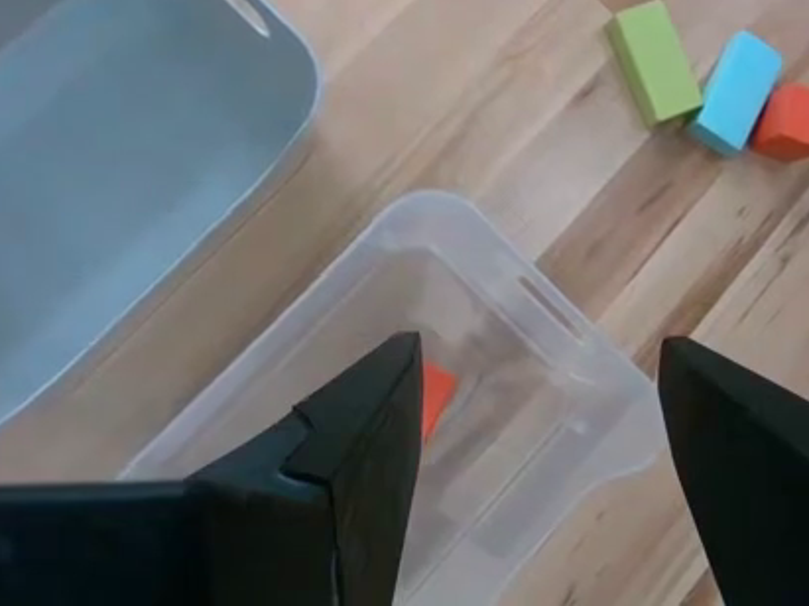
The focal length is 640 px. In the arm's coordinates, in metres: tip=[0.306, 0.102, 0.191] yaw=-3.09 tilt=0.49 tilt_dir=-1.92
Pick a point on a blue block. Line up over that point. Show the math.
Blue block: at (748, 65)
Where the gripper would land: (437, 338)
Gap right in the image ≈ 0.165 m
Gap up in the image ≈ 0.145 m
Image right, in the arm's axes = (cos(yaw), sin(yaw)) = (cos(-3.09), sin(-3.09)) = (-0.999, -0.052)
Image up, in the arm's axes = (-sin(yaw), cos(yaw)) = (0.052, -0.999)
Move = gap right * image right + gap up * image up = 0.165 * (-0.999, -0.052) + 0.145 * (0.052, -0.999) = (-0.157, -0.153) m
New position = tip + move = (0.306, 0.102) + (-0.157, -0.153) = (0.149, -0.051) m
Distance to move = sqrt((-0.157)^2 + (-0.153)^2) = 0.219 m
Lined up before the move (within 0.02 m)? 0.219 >= 0.02, so no
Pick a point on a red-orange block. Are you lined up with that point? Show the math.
Red-orange block: at (794, 136)
Where the gripper would land: (437, 338)
Gap right in the image ≈ 0.181 m
Gap up in the image ≈ 0.103 m
Image right, in the arm's axes = (cos(yaw), sin(yaw)) = (cos(-3.09), sin(-3.09)) = (-0.999, -0.052)
Image up, in the arm's axes = (-sin(yaw), cos(yaw)) = (0.052, -0.999)
Move = gap right * image right + gap up * image up = 0.181 * (-0.999, -0.052) + 0.103 * (0.052, -0.999) = (-0.175, -0.112) m
New position = tip + move = (0.306, 0.102) + (-0.175, -0.112) = (0.131, -0.010) m
Distance to move = sqrt((-0.175)^2 + (-0.112)^2) = 0.208 m
Lined up (within 0.02 m)? 0.208 >= 0.02, so no
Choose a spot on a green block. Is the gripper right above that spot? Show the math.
Green block: at (644, 38)
Where the gripper would land: (437, 338)
Gap right in the image ≈ 0.104 m
Gap up in the image ≈ 0.154 m
Image right, in the arm's axes = (cos(yaw), sin(yaw)) = (cos(-3.09), sin(-3.09)) = (-0.999, -0.052)
Image up, in the arm's axes = (-sin(yaw), cos(yaw)) = (0.052, -0.999)
Move = gap right * image right + gap up * image up = 0.104 * (-0.999, -0.052) + 0.154 * (0.052, -0.999) = (-0.096, -0.159) m
New position = tip + move = (0.306, 0.102) + (-0.096, -0.159) = (0.210, -0.057) m
Distance to move = sqrt((-0.096)^2 + (-0.159)^2) = 0.186 m
Lined up (within 0.02 m)? 0.186 >= 0.02, so no
